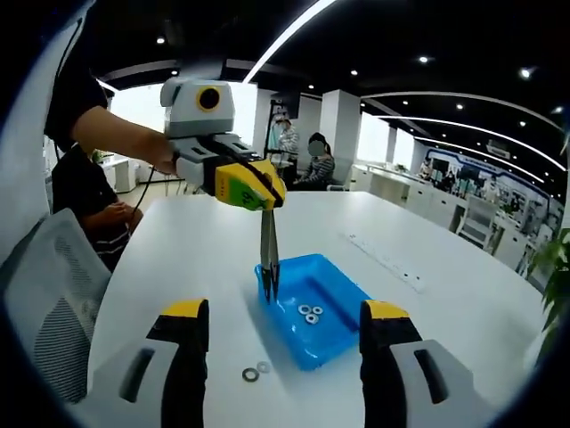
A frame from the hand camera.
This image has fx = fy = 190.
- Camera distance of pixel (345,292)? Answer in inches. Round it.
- 10 inches
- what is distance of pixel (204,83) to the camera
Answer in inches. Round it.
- 6 inches
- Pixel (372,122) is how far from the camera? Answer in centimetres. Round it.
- 471 centimetres
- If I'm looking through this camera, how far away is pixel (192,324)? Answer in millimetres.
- 67 millimetres
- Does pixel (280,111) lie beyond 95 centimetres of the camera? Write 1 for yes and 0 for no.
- 1
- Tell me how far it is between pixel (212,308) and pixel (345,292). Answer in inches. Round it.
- 8 inches
